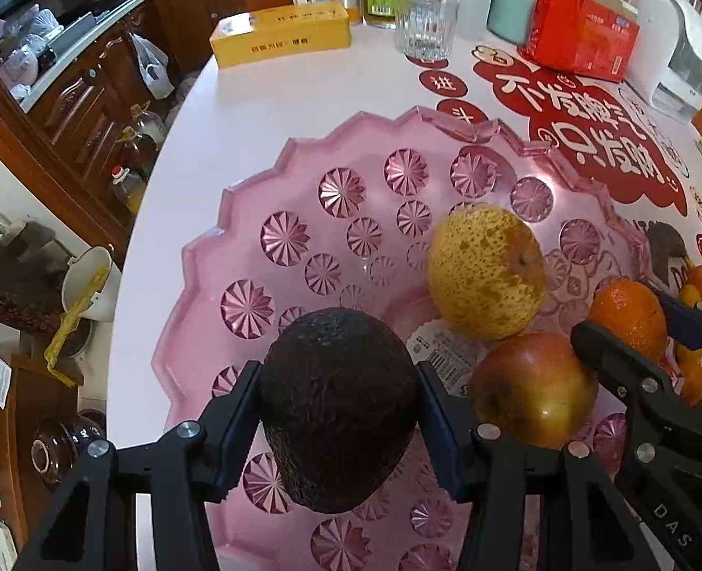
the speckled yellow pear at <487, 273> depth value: 14 centimeters
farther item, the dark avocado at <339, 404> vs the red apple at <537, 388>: the red apple
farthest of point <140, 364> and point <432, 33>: point <432, 33>
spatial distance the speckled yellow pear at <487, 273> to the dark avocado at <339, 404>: 9 centimeters
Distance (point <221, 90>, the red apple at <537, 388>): 41 centimeters
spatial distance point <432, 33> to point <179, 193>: 35 centimeters
